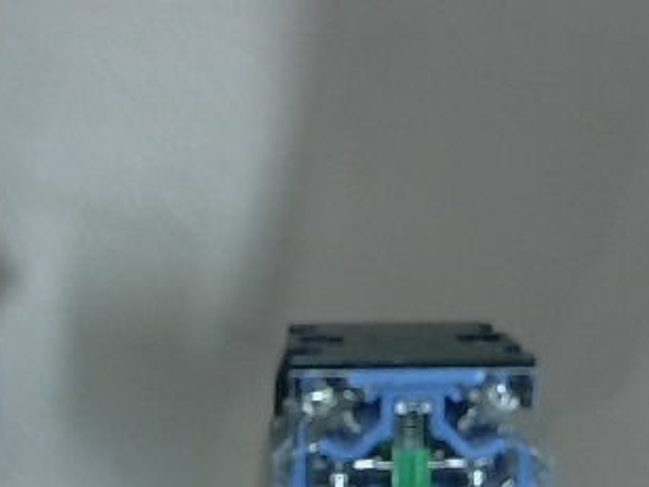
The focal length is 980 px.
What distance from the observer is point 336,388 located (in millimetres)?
133

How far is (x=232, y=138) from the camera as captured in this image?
0.171 meters

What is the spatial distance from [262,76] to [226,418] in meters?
0.063

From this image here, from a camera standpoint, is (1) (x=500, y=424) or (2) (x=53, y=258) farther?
(2) (x=53, y=258)

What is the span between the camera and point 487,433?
131mm

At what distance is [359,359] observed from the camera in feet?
0.443

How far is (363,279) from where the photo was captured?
0.177 metres

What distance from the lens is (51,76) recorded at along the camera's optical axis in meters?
0.167

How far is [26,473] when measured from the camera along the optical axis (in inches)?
7.09

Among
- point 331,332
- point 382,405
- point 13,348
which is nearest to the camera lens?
point 382,405

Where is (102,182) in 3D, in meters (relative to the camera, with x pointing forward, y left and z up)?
(0.171, 0.039, 0.011)

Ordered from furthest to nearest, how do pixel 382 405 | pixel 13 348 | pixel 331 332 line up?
pixel 13 348 → pixel 331 332 → pixel 382 405

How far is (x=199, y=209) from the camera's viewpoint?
17.3 cm

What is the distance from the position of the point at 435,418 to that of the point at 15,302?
0.083m

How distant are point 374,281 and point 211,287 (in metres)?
0.029

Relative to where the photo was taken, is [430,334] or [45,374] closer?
[430,334]

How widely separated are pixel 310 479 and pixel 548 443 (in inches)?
2.81

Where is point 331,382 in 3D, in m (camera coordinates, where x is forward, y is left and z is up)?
(0.133, -0.001, -0.019)

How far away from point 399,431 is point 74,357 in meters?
0.072

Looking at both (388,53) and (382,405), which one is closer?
(382,405)

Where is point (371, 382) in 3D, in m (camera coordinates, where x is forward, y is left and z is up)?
(0.132, -0.006, -0.019)

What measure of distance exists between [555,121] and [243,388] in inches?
2.91

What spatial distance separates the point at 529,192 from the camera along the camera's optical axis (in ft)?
0.577
